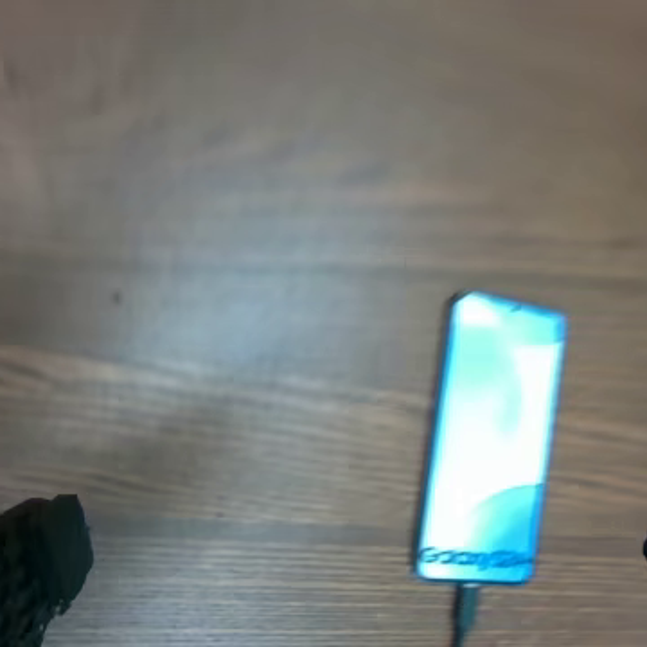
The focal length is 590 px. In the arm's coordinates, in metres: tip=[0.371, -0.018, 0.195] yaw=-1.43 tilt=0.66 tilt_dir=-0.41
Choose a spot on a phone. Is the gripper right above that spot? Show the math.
Phone: pixel (502, 353)
Spot straight below the gripper: (191, 430)
Offset right in the image ≈ 0.169 m
Offset up in the image ≈ 0.041 m
Image right, in the arm's axes = (cos(yaw), sin(yaw)) = (cos(-1.43), sin(-1.43)) = (0.140, -0.990)
Image up, in the arm's axes = (-sin(yaw), cos(yaw)) = (0.990, 0.140)
Move = offset right × image right + offset up × image up = 0.169 × (0.140, -0.990) + 0.041 × (0.990, 0.140) = (0.064, -0.162) m
Target = tip + move = (0.371, -0.018) + (0.064, -0.162) = (0.435, -0.180) m
Distance to move = √(0.064² + (-0.162)²) = 0.174 m
Lined up (within 0.02 m)? 0.174 ≥ 0.02, so no
